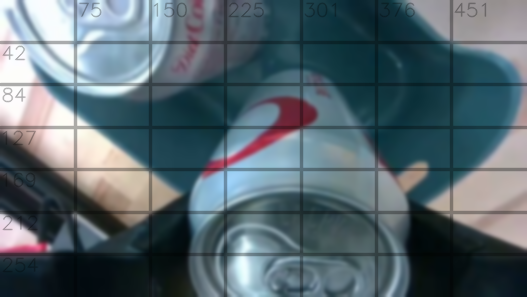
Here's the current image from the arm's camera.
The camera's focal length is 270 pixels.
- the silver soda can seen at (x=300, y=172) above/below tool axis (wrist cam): 2.8cm up
